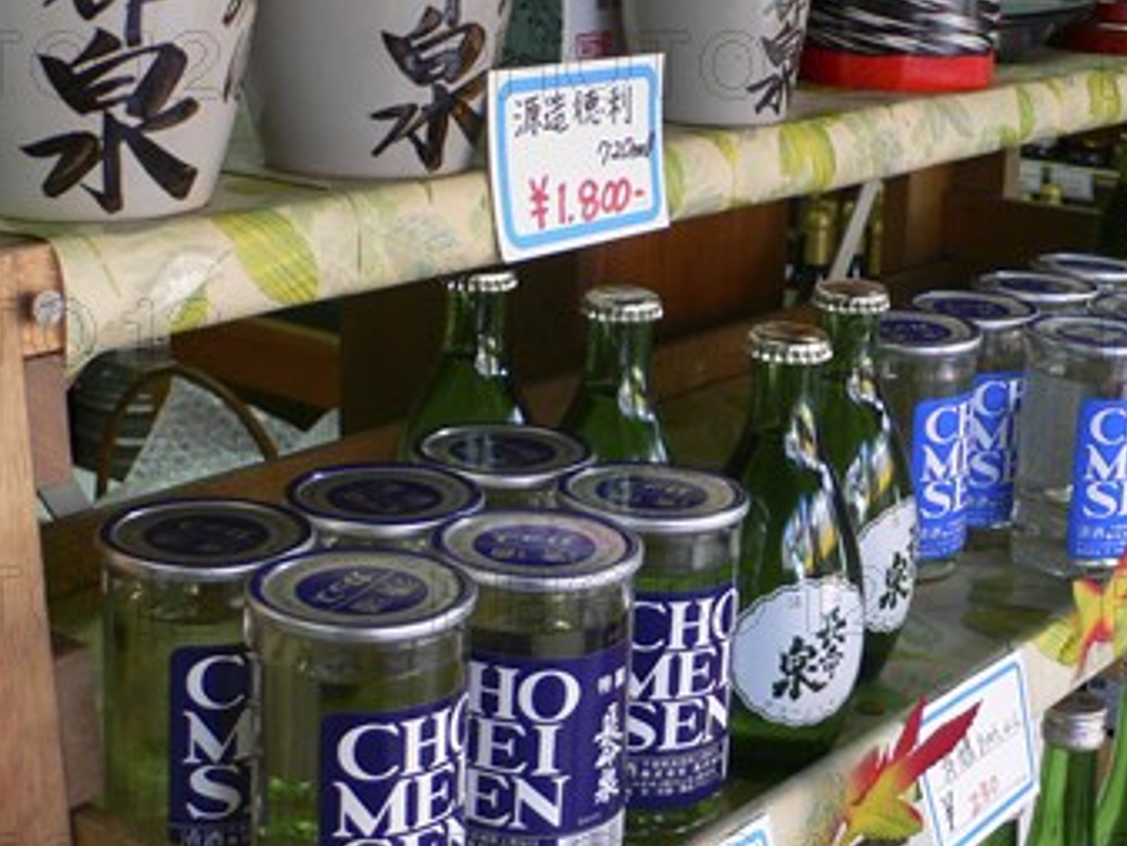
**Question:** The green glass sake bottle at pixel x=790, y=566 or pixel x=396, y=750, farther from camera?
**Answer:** green glass sake bottle at pixel x=790, y=566

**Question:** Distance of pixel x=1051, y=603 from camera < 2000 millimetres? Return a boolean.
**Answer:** True

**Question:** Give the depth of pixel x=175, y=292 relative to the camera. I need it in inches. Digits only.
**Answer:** 39.6

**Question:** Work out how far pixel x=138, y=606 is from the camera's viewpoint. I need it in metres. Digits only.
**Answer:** 1.057

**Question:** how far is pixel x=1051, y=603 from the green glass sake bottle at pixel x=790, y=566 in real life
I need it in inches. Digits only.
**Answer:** 6.9

